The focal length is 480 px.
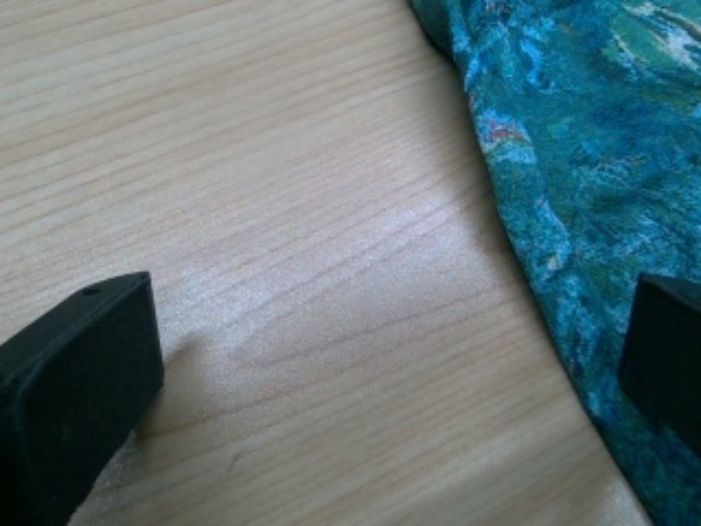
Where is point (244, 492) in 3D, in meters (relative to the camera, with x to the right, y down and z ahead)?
(-0.019, 0.042, 0.086)

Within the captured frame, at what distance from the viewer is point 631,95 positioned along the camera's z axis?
5.11 inches

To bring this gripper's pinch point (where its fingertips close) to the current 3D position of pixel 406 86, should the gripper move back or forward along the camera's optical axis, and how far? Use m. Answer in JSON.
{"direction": "forward", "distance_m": 0.020}

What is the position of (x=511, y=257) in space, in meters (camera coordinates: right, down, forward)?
(0.037, -0.001, 0.109)

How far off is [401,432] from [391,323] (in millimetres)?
22

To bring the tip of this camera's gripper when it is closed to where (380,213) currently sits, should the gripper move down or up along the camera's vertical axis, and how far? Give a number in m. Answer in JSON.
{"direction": "up", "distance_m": 0.019}

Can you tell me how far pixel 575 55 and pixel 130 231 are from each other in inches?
5.21

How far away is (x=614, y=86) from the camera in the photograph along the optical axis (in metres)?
0.133

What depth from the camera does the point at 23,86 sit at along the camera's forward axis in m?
0.130

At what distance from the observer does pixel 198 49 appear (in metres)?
0.138

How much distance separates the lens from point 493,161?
4.44 inches

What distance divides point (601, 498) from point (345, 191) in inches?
3.24

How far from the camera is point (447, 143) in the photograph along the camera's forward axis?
0.408 feet

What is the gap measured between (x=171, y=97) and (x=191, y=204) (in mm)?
37

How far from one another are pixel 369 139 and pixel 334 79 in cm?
2.3

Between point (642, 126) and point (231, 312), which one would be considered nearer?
point (231, 312)

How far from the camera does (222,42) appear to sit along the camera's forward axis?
0.140 m

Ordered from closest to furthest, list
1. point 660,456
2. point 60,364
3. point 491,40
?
point 60,364 < point 660,456 < point 491,40

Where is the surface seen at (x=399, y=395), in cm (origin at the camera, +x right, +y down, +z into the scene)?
(1.0, 2.6, 9.5)

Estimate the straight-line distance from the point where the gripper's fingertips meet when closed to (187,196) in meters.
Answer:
0.053

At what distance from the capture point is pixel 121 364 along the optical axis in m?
0.074

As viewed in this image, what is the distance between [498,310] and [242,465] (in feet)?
0.200

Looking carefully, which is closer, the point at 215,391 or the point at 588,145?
the point at 215,391

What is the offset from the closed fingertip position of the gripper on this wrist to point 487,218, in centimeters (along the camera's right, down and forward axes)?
(2.5, -1.8, 0.1)

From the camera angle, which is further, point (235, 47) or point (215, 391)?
point (235, 47)

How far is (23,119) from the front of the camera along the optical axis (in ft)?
0.410

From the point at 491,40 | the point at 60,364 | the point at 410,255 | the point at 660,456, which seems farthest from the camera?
the point at 491,40
